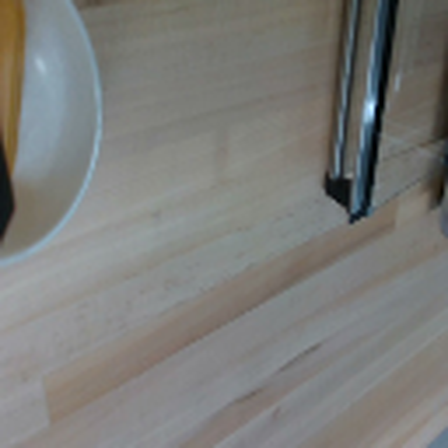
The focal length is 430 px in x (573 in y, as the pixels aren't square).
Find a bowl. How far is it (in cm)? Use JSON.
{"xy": [61, 99], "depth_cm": 27.4}
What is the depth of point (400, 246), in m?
0.531
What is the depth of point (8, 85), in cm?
25.5
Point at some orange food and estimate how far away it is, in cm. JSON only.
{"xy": [8, 96], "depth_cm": 25.6}
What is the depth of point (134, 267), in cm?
34.4
